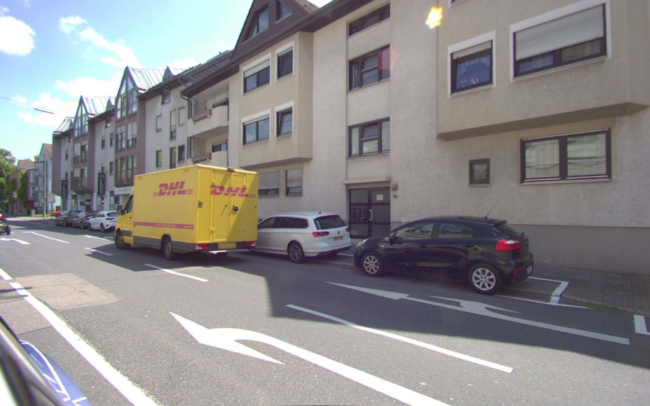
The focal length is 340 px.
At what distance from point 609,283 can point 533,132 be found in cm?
409

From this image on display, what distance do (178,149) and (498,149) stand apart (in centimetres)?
2227

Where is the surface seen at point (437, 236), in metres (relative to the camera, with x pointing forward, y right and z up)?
(7.21, 2.51, -0.71)

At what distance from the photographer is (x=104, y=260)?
10080 mm

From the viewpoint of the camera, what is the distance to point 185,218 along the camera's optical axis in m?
9.29

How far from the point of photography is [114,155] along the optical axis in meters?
31.4

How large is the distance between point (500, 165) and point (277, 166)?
10499 mm

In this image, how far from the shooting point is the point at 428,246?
23.7 ft

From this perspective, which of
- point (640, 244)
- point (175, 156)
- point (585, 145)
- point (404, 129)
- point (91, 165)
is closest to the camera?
point (640, 244)

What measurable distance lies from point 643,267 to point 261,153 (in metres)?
14.6

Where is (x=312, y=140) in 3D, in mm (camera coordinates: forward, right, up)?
(15394, -335, 2736)

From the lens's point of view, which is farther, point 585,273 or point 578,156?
point 578,156

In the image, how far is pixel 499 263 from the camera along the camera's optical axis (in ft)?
20.9

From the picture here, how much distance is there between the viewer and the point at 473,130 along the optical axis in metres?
9.94

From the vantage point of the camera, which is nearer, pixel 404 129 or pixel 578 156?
pixel 578 156

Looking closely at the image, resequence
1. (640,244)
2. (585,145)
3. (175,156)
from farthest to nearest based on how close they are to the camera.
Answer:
(175,156)
(585,145)
(640,244)

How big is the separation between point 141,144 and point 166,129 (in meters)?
3.77

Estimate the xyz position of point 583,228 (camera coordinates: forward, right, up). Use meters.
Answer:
(8.52, 6.65, -0.65)

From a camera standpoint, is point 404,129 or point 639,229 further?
point 404,129

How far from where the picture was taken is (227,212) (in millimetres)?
9637

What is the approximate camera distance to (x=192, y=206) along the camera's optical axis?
9.03 meters

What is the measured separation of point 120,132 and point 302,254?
28.3 metres

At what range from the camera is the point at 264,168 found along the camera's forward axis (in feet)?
59.0
